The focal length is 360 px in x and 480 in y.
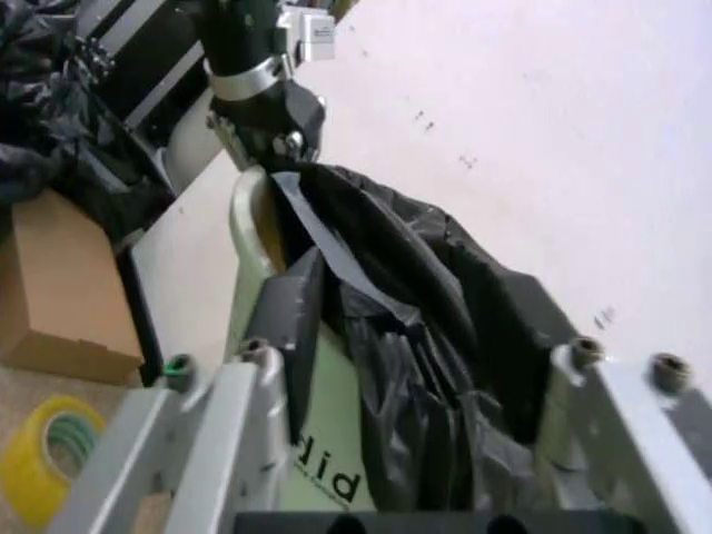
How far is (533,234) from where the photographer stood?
566mm

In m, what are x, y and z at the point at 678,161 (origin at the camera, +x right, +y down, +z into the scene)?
(0.487, -0.125, 0.528)

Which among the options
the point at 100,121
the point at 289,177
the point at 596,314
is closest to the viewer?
the point at 289,177

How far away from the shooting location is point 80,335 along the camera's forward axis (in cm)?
55.9

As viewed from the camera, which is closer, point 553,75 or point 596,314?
point 596,314

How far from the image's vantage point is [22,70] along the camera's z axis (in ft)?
2.041

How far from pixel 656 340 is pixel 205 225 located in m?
0.808

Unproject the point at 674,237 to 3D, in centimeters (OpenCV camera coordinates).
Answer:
(45.9, -3.8, 50.3)

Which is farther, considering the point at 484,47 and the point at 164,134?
the point at 164,134

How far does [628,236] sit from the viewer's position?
52.2 centimetres

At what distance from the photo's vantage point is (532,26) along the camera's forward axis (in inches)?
26.29

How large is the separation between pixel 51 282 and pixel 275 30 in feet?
1.802

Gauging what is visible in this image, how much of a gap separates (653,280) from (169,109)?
1.261m

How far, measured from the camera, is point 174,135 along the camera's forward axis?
1.154 meters

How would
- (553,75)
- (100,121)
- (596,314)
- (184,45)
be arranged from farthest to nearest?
(184,45) > (100,121) > (553,75) > (596,314)

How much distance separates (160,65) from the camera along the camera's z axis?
104.9 centimetres

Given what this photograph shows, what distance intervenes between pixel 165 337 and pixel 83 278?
169 mm

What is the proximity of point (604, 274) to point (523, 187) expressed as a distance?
15.5 cm

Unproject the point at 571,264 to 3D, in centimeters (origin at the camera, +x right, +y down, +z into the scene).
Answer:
(33.1, -1.0, 53.7)

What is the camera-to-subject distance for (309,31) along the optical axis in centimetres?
26.1

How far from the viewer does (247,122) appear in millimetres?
252

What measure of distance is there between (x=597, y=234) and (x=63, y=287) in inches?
33.05

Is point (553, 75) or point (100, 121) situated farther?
point (100, 121)
